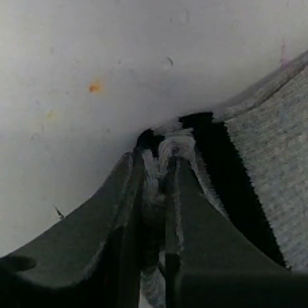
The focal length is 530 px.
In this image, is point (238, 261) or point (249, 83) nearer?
point (238, 261)

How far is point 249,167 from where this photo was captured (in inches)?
6.50

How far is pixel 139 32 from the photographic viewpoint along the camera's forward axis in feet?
0.467

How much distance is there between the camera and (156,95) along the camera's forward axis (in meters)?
0.151

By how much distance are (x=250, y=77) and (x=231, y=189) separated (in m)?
0.035

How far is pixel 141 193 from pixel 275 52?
0.230ft

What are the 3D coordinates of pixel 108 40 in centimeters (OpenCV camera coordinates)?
(-1.2, -3.1, 14.1)

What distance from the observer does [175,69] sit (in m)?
0.150

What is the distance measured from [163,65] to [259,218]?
0.060 meters

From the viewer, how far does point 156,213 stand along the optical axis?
0.101 meters

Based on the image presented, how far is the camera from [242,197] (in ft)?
0.550

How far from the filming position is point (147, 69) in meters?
0.147

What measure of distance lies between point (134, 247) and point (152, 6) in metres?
0.077

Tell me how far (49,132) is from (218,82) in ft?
0.165

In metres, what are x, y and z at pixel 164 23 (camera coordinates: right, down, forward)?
(0.003, -0.036, 0.144)

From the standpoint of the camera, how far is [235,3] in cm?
14.7

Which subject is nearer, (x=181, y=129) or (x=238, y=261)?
(x=238, y=261)

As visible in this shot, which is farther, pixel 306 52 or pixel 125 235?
pixel 306 52

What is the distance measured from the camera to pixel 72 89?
14.3 cm

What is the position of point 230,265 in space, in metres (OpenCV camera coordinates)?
(0.011, 0.016, 0.077)
